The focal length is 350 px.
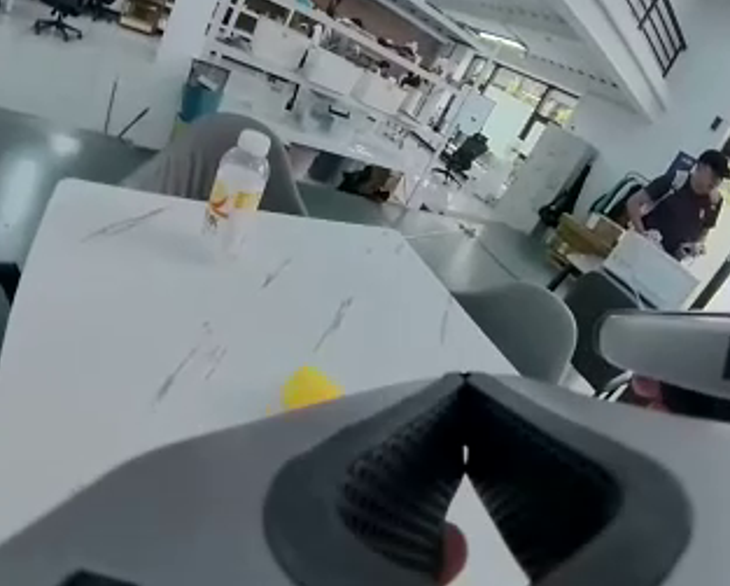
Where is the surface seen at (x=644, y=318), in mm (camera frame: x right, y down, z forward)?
(104, 16, 110)

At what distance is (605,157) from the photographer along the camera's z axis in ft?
13.495

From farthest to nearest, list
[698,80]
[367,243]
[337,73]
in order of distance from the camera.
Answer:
[698,80] > [337,73] > [367,243]

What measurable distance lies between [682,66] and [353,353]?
596.7cm

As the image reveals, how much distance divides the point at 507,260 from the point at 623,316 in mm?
3662

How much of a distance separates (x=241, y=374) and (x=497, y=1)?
5.126 m

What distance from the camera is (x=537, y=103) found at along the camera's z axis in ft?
15.565

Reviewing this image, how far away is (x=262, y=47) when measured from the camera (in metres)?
1.846

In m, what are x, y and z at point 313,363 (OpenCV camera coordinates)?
(-0.066, 0.089, 0.471)

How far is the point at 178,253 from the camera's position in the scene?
504 mm

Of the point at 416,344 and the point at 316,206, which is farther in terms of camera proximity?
the point at 316,206

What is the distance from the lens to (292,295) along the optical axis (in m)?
0.548

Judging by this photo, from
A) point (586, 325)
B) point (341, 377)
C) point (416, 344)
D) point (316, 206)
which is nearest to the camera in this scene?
point (341, 377)

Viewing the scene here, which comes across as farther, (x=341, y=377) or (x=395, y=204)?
(x=395, y=204)

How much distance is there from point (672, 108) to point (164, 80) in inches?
228.09

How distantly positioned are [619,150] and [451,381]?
5.634 meters

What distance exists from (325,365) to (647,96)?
5170mm

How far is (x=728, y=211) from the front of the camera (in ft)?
9.932

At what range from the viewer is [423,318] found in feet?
2.095

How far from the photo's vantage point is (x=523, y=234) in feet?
15.046

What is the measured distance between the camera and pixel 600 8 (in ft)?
6.732

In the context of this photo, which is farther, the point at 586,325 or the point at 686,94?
the point at 686,94

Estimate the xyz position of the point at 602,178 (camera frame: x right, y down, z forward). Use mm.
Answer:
(3452, -1562, 4174)
